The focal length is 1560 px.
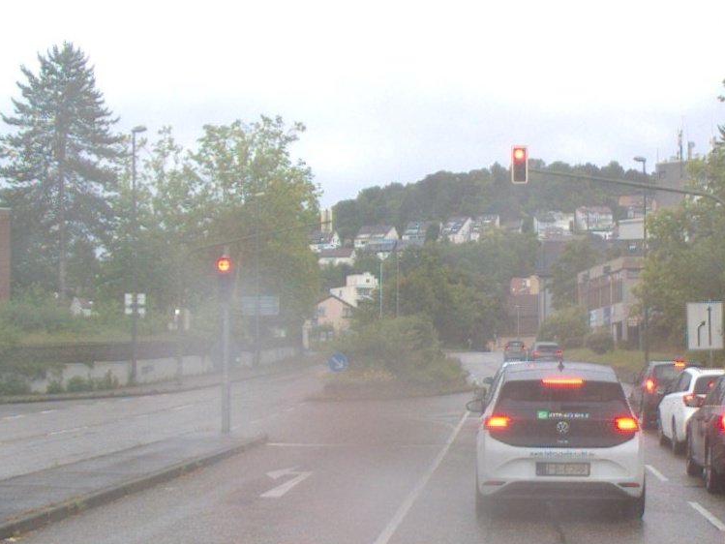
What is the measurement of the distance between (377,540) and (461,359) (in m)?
49.5

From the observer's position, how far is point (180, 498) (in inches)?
714

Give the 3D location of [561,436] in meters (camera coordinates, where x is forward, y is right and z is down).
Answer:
(15.35, 1.97, 1.55)

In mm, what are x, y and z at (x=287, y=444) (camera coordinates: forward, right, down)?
(28681, -1357, 2996)

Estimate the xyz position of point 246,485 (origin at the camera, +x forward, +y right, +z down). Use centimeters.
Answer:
(2000, -147, 258)

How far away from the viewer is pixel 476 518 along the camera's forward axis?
620 inches

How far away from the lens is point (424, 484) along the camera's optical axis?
20.0m

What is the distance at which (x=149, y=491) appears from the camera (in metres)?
19.0

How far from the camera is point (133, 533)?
14.6 metres

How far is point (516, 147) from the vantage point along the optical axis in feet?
139

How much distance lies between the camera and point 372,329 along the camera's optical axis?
51714 millimetres

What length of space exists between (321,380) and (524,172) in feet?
39.1

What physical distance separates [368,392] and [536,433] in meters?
33.9

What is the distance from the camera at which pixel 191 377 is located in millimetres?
75669

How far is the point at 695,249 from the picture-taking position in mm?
61485

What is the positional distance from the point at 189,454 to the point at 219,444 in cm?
255
